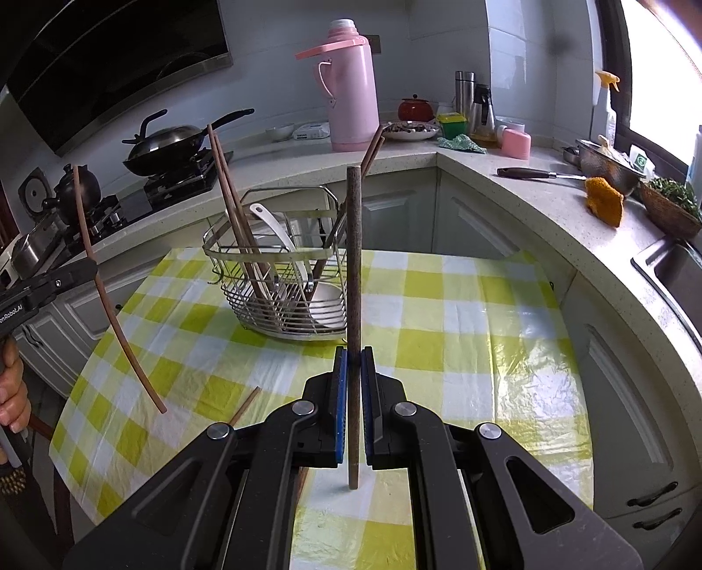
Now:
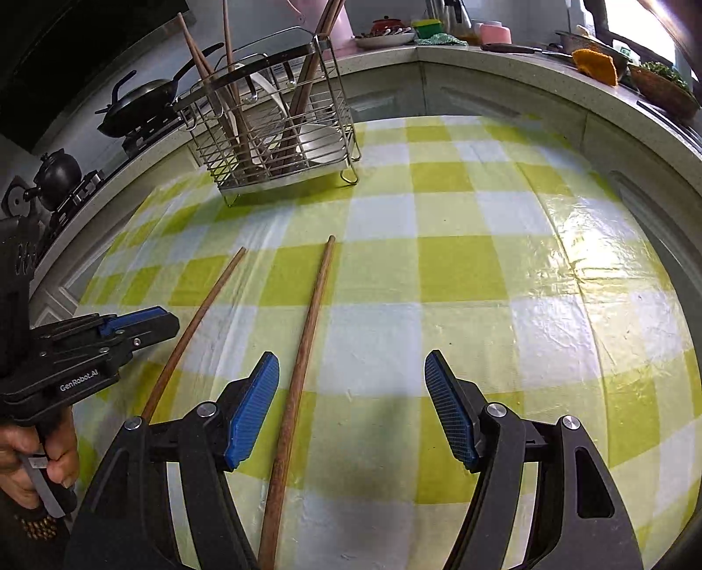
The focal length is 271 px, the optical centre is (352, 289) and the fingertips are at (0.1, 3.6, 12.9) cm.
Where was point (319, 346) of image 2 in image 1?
[306, 491]
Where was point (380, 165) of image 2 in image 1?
[375, 324]
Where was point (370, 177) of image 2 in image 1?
[365, 338]
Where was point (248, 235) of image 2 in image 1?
[262, 372]
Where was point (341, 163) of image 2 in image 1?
[342, 332]
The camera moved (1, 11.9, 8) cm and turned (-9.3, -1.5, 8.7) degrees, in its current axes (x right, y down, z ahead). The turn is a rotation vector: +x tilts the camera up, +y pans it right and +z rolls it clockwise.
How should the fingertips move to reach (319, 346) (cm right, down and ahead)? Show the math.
Match in image 1: (306, 491)
Lens distortion: too large to triangulate
Depth ≈ 16.3 cm
Right of the camera = (x − centre x) × depth ÷ focal length = (319 − 352) × 16.3 ÷ 271 = -2.0 cm
Down from the camera = (y − centre y) × depth ÷ focal length = (346 − 289) × 16.3 ÷ 271 = 3.4 cm
From the fingertips = (right, down, depth) − fingertips = (-2.0, 3.4, 16.3) − (0.1, 3.6, 12.9) = (-2.1, -0.2, 3.4) cm
Is that point where the fingertips would close? no
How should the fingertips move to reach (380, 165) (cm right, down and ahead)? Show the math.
Match in image 1: (375, 324)
Lens distortion: too large to triangulate
Depth ≈ 27.3 cm
Right of the camera ≈ 3.0 cm
Down from the camera ≈ -13.5 cm
From the fingertips = (right, down, depth) − fingertips = (3.0, -13.5, 27.3) − (0.1, 3.6, 12.9) = (2.9, -17.1, 14.4) cm
Is that point where the fingertips would close? no
